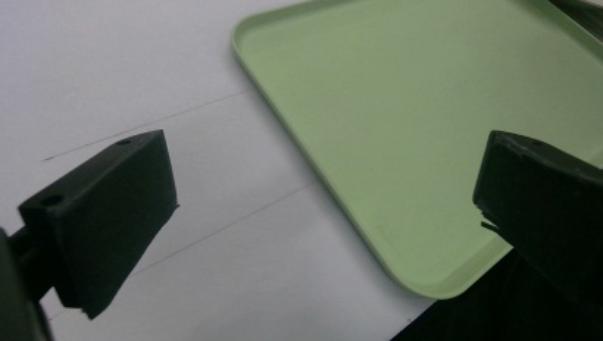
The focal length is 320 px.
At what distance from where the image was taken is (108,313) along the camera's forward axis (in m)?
0.168

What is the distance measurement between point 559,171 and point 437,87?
0.786 ft

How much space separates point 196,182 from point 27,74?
0.146 m

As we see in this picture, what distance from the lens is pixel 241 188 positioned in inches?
8.33

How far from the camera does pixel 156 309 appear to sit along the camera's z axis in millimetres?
171

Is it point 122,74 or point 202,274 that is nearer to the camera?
point 202,274

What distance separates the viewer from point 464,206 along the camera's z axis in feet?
0.761

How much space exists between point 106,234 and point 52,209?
1.4cm

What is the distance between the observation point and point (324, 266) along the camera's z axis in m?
0.197

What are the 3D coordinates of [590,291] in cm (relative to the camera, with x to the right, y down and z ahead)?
(5.6, 2.4, 6.2)

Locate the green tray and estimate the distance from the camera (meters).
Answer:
[433, 128], 0.261 meters

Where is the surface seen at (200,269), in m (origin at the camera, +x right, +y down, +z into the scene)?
(-0.058, 0.057, 0.184)

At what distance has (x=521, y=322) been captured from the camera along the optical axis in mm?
196

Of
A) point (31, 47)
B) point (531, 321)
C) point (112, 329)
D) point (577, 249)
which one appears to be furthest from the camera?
point (31, 47)

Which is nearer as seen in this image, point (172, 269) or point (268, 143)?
point (172, 269)

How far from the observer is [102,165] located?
6.8cm

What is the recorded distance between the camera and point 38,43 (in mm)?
236

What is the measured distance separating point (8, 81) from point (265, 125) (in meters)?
0.177
